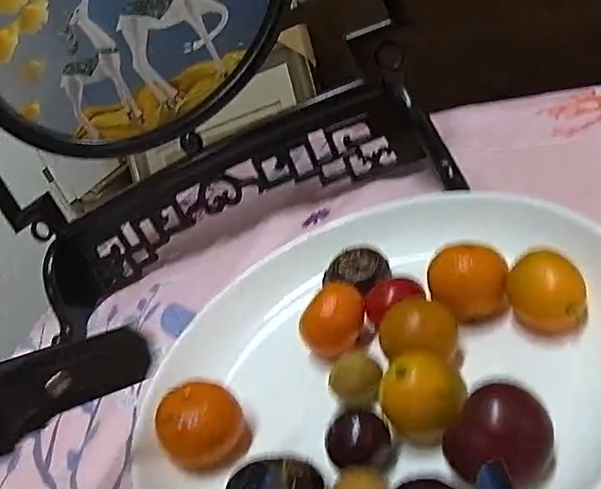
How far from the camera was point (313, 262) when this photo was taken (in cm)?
34.1

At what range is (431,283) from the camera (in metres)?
0.26

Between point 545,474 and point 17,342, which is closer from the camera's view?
point 545,474

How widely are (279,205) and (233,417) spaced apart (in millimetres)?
283

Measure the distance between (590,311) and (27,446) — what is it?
1.366 ft

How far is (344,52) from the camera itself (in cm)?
112.8

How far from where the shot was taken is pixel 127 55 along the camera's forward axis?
0.41 metres

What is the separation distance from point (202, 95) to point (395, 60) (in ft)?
0.52

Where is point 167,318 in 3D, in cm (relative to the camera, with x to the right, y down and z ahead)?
(-10.7, 5.6, 41.6)

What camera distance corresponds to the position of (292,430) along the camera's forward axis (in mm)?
250

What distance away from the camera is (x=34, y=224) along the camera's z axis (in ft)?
1.58

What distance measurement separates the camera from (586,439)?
167 mm

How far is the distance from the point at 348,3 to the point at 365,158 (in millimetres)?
772

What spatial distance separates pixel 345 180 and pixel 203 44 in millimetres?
173

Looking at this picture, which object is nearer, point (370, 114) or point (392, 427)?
point (392, 427)

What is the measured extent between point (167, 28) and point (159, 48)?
0.060 feet

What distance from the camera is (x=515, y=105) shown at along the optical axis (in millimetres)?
484

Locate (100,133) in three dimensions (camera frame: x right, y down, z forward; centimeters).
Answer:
(-17.5, -10.1, 43.6)

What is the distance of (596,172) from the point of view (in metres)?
0.33

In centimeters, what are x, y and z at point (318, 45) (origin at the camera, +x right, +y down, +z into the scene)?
(2.7, -45.0, 114.6)

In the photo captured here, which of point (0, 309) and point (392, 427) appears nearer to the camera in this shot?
point (392, 427)

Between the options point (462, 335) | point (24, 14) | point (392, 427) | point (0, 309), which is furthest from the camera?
point (0, 309)

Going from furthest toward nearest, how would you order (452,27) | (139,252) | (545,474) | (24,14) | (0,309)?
1. (0,309)
2. (452,27)
3. (139,252)
4. (24,14)
5. (545,474)
